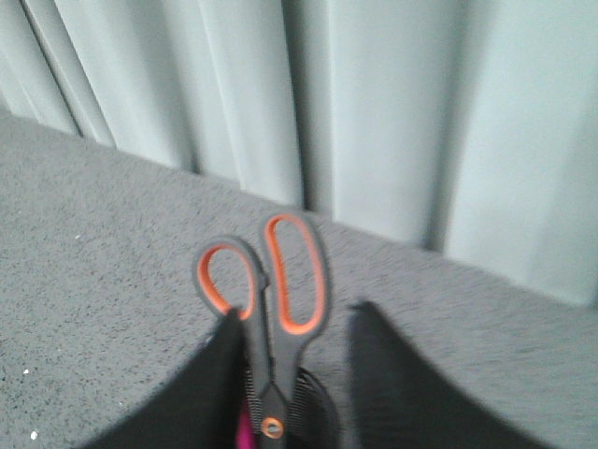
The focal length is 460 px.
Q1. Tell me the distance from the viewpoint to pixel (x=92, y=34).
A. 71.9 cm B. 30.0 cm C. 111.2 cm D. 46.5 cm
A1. D. 46.5 cm

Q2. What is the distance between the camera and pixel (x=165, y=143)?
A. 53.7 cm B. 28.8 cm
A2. A. 53.7 cm

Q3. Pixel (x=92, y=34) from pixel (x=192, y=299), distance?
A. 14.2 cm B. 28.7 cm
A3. B. 28.7 cm

